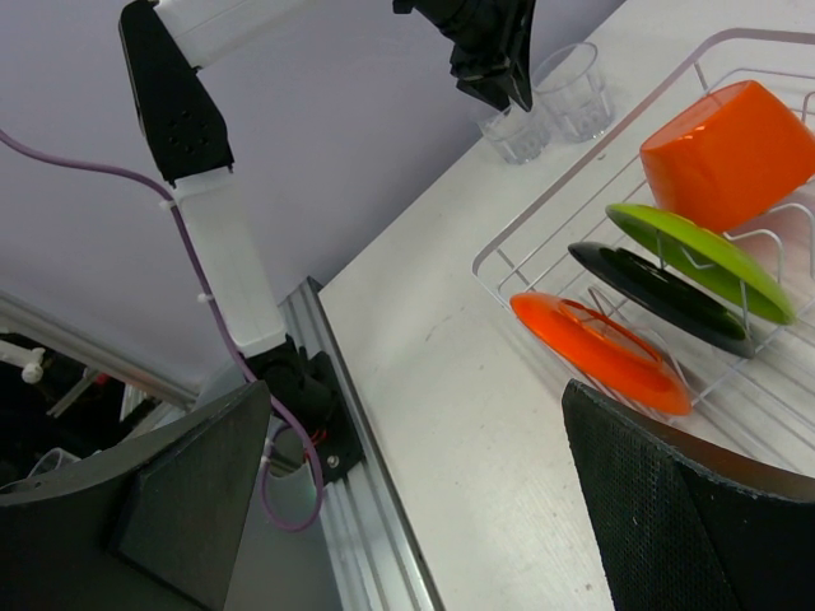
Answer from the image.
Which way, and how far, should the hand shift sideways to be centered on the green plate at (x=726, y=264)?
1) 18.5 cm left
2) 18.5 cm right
2
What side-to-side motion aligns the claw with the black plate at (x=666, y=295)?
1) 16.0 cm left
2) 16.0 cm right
2
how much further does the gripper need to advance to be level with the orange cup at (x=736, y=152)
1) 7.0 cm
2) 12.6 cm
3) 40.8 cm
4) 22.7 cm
4
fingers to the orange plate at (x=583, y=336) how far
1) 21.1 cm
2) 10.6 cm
1
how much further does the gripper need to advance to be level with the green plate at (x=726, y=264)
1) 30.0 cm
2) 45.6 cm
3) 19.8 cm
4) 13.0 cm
4
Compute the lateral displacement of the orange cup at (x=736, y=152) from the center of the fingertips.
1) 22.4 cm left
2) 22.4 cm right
2
